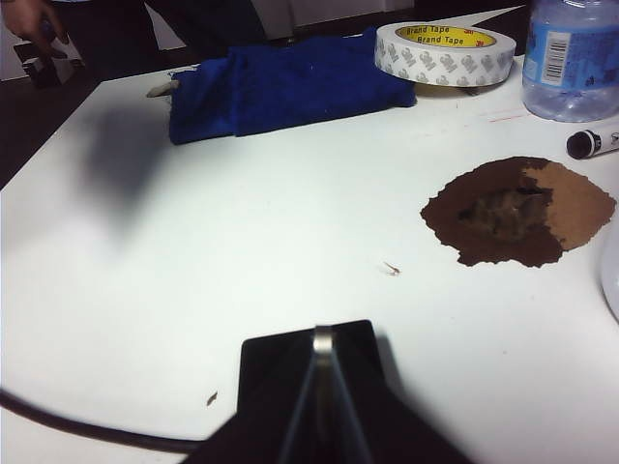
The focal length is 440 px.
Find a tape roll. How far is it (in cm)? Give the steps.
Position in the image: (445, 53)
Edge pixels: (374, 48), (512, 62)
Apparent span = sqrt((512 - 374)^2 + (62 - 48)^2) = 139 px
Real span ≈ 11.1 cm
Depth = focal length * real span / apparent span = 440 * 11.1 / 139 = 35.1 cm
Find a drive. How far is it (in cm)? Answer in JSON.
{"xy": [324, 340], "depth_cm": 9.7}
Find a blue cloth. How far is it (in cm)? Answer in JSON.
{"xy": [291, 81], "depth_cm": 39.2}
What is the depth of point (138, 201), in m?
0.31
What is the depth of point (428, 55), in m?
0.34
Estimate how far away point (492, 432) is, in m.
0.15
